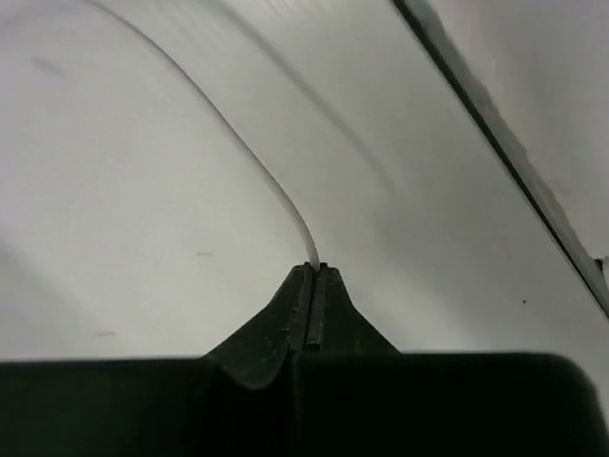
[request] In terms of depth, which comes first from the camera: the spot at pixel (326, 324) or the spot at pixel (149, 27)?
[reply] The spot at pixel (326, 324)
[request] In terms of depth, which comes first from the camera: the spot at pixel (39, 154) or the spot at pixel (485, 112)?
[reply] The spot at pixel (485, 112)
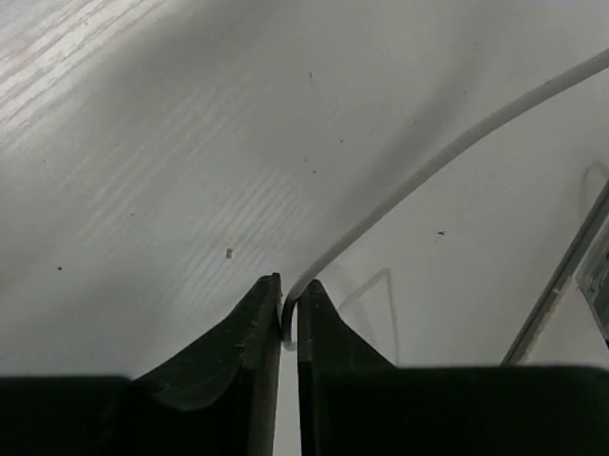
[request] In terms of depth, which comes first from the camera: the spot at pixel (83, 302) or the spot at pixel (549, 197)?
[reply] The spot at pixel (83, 302)
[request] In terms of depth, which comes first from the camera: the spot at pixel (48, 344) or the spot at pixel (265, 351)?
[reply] The spot at pixel (265, 351)
